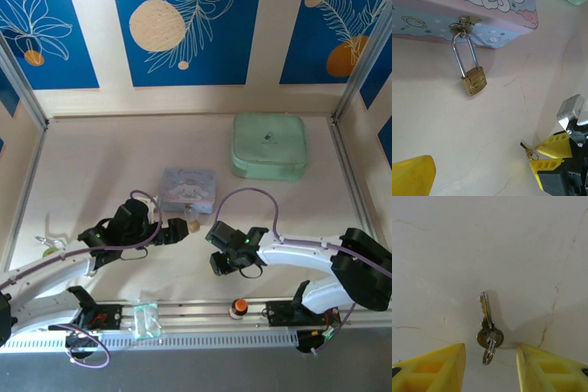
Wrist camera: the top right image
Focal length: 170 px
To land the fingertips on the brass padlock seen at x=473, y=83, translate the gripper 4.9 cm to the left, 0.3 cm up and 11.7 cm forward.
In the left-right direction, the blue cartoon tin seen at x=440, y=17 is displaced from the claw by 6.6 cm to the left.
The gap between the jaw tips and the key seen at x=527, y=149 is about 17.7 cm.
